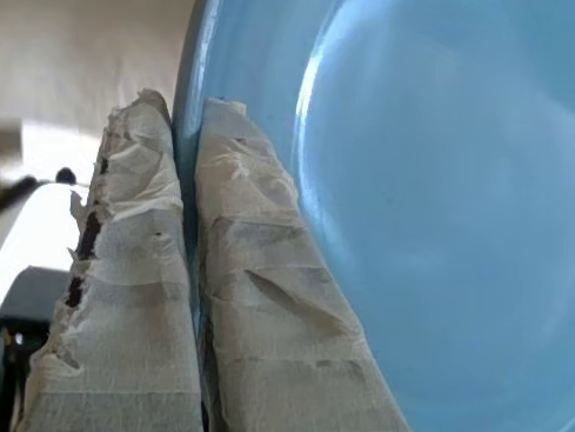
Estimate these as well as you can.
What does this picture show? It shows a close-up of a gripper with two taped fingers on either side of the rim of a glossy light-blue dish.
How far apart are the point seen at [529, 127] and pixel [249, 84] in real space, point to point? Straight line: 7.9 cm.
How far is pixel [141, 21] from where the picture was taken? It's 58.0 cm away.
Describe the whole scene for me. Two tape-wrapped gripper fingers reach up from the bottom of the photo, with the rim of a shiny blue dish between them. The dish fills most of the right side and reflects some light. On the left there is a blurry pale surface with a bright patch and some dark objects near the edge.
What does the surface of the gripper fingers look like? They are wrapped in wrinkled, overlapping strips of pale tape that is torn and frayed along the edges.
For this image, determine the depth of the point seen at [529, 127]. That's 19.6 cm.
